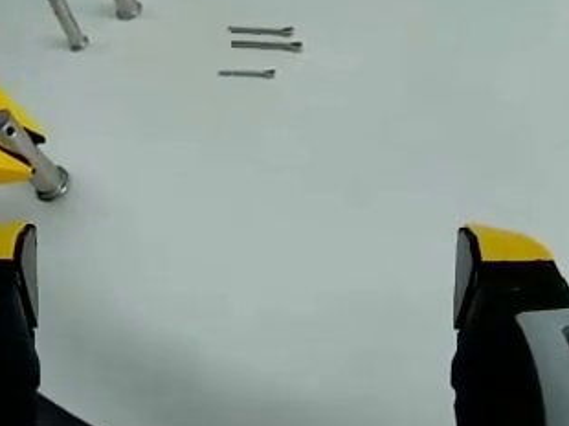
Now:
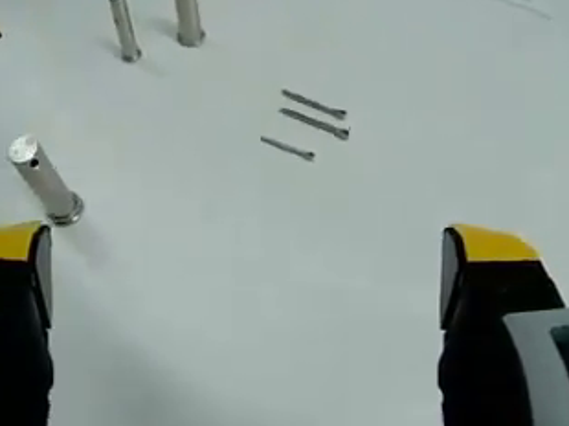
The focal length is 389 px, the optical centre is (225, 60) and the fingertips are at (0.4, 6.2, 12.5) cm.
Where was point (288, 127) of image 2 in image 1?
[242, 56]
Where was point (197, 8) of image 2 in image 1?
out of view
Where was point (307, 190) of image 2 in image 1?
[274, 107]
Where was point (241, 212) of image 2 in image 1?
[221, 141]
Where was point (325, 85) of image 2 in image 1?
[266, 13]
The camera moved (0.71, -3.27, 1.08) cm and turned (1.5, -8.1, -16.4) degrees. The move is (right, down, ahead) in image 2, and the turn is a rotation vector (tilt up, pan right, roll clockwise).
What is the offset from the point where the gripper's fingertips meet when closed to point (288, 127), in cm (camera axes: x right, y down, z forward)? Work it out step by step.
In image 1: (242, 56)
Lens distortion: small
Without the rotation = (242, 56) rotated by (-1.5, 8.1, 16.4) degrees = (296, 79)
Parallax in y = 79 − 127 = -48 px
Pixels from centre = 79 − 60 = 19 px
Depth = (focal length × move down − pixels from centre × move ahead) ÷ parallax = (389 × (-3.27) − 19 × 1.08) ÷ (-48) = (-1272.03 − 20.52) ÷ (-48) = -1292.55 ÷ (-48) = 26.9 cm
Right of the camera ≈ 4.5 cm
Down from the camera ≈ 4.7 cm
From the fingertips = (right, down, depth) − fingertips = (4.5, 4.7, 26.9) − (0.4, 6.2, 12.5) = (4.1, -1.5, 14.4) cm
If I closed now, would that point be between the fingertips? no
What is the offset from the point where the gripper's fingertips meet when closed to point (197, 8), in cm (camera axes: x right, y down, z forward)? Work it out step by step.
In image 1: out of view, so can't triangulate
Depth ≈ 33.0 cm
Right of the camera = (x − centre x) × depth ÷ focal length = (197 − 225) × 33.0 ÷ 389 = -2.4 cm
Down from the camera = (y − centre y) × depth ÷ focal length = (8 − 60) × 33.0 ÷ 389 = -4.4 cm
From the fingertips = (right, down, depth) − fingertips = (-2.4, -4.4, 33.0) − (0.4, 6.2, 12.5) = (-2.8, -10.6, 20.5) cm
If I closed now, would that point be between the fingertips? no
